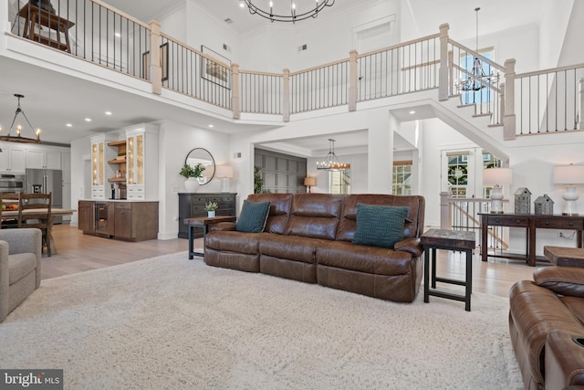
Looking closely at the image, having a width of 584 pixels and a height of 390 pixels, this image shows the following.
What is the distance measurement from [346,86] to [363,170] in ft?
12.6

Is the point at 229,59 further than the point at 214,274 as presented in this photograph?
Yes

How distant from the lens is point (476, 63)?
5.90 meters

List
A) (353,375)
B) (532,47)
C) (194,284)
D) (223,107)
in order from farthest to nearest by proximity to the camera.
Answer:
(532,47)
(223,107)
(194,284)
(353,375)

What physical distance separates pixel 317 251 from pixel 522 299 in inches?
67.6

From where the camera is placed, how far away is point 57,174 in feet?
30.1

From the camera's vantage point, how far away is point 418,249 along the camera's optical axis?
2.54 metres

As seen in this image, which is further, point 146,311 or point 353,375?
point 146,311

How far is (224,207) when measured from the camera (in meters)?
6.98

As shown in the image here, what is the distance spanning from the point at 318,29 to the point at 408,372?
832 centimetres

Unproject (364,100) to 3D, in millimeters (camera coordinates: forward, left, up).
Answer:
(5633, -1474, 1909)

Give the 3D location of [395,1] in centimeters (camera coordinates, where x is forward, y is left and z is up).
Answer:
(642, -240, 448)

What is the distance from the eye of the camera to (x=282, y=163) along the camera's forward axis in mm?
9906

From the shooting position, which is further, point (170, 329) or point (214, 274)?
point (214, 274)

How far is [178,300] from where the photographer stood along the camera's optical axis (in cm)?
254

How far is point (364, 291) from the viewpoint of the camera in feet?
8.61

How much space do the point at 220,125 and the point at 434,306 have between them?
582 cm

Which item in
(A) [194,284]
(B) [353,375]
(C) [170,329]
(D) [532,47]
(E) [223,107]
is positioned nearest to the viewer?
(B) [353,375]

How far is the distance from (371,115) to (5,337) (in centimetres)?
571

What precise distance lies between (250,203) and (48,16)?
13.8ft

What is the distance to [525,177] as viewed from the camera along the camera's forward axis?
14.4 ft

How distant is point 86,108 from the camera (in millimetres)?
5316

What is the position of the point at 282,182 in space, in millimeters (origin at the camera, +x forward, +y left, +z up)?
(9922, 343, 457)
